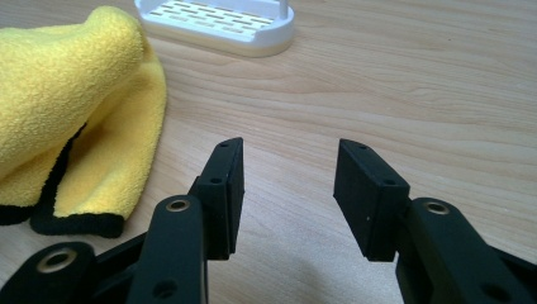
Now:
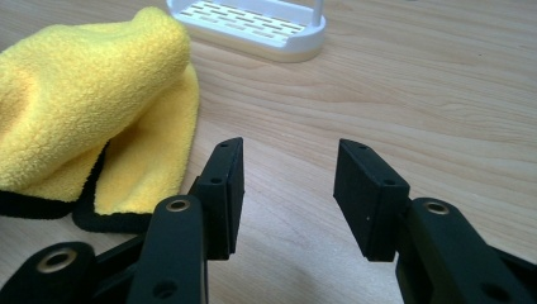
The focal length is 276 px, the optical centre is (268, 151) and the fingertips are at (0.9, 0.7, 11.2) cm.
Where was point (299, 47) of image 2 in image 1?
[269, 41]
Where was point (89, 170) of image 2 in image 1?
[47, 173]
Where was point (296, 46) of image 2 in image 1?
[266, 40]
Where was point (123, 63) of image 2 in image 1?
[69, 63]
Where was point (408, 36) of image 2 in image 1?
[378, 24]
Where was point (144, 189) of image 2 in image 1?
[104, 190]
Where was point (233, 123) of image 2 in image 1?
[201, 120]
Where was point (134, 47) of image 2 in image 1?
[81, 46]
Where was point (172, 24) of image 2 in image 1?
[121, 21]
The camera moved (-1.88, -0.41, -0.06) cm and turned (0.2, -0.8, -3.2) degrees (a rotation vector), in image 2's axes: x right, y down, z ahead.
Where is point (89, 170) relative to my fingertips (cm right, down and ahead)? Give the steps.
Same point in image 1: (47, 173)
Lens distortion: small
Without the rotation = (47, 173) rotated by (-0.2, 0.8, 3.2) degrees = (52, 162)
Disparity in x = 52 - 89 = -37 px
Pixels from centre = 52 - 268 = -216 px
Depth = (focal length * move right - pixels from centre * move ahead) / disparity = (276 * (-1.88) - (-216) * (-0.06)) / (-37) = (-518.88 - 12.96) / (-37) = -531.84 / (-37) = 14.4 cm
Right of the camera = (x - centre x) * depth / focal length = (89 - 268) * 14.4 / 276 = -9.3 cm
Down from the camera = (y - centre y) * depth / focal length = (170 - 151) * 14.4 / 276 = 1.0 cm
Offset = (right, down, depth) - fingertips = (-9.3, 1.0, 14.4) - (0.9, 0.7, 11.2) = (-10.2, 0.3, 3.2) cm
Between the fingers? no
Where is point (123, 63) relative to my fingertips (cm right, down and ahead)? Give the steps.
Same point in image 1: (69, 63)
Lens distortion: small
Without the rotation = (69, 63) rotated by (-0.2, 0.8, 3.2) degrees = (80, 54)
Disparity in x = 80 - 123 = -43 px
Pixels from centre = 80 - 268 = -188 px
Depth = (focal length * move right - pixels from centre * move ahead) / disparity = (276 * (-1.88) - (-188) * (-0.06)) / (-43) = (-518.88 - 11.28) / (-43) = -530.16 / (-43) = 12.3 cm
Right of the camera = (x - centre x) * depth / focal length = (123 - 268) * 12.3 / 276 = -6.5 cm
Down from the camera = (y - centre y) * depth / focal length = (63 - 151) * 12.3 / 276 = -3.9 cm
Offset = (right, down, depth) - fingertips = (-6.5, -3.9, 12.3) - (0.9, 0.7, 11.2) = (-7.4, -4.6, 1.1) cm
Between the fingers? no
